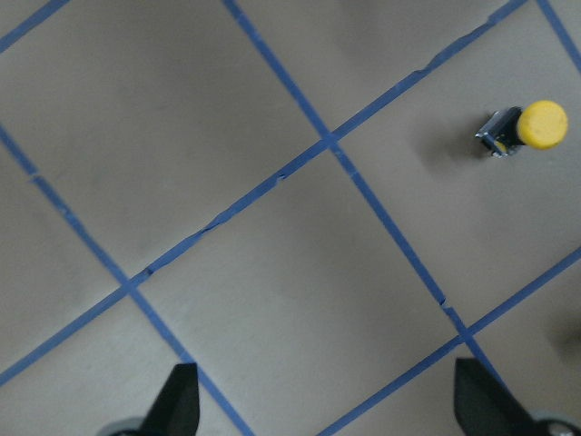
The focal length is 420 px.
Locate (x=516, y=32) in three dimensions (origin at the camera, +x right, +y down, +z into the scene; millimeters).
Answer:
(213, -177, 399)

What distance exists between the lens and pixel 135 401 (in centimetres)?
41.8

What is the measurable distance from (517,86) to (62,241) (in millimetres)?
459

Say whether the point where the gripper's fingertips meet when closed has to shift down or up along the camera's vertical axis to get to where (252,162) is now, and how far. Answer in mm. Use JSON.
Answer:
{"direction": "up", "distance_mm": 110}

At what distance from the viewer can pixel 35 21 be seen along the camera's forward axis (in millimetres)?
375

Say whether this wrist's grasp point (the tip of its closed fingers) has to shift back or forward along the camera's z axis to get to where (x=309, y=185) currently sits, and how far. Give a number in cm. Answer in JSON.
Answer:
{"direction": "forward", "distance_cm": 24.4}

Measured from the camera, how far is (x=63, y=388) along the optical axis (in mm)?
412

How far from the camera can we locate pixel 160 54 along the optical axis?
0.383 m

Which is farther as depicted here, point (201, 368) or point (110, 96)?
point (201, 368)

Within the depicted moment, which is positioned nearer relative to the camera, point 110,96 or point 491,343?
point 110,96

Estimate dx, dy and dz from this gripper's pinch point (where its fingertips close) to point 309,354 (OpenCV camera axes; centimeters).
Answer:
(0.5, 7.9, 26.3)

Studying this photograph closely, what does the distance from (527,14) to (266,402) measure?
0.456 m

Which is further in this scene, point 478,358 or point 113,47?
point 478,358

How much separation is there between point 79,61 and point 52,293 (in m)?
0.218

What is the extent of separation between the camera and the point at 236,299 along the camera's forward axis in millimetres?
413

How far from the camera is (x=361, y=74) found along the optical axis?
0.395 meters

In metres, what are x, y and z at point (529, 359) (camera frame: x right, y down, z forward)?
(0.247, 0.147, 0.437)

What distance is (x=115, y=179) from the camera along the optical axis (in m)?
0.394

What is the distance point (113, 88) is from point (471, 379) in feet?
1.231

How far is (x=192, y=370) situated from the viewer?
140 mm

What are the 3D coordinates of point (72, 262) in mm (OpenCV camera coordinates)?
(-209, 42, 399)

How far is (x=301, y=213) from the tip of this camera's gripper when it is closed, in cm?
25.4

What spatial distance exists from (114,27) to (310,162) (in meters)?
0.213

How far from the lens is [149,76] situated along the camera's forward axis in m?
0.385

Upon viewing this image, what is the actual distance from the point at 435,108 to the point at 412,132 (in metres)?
0.031
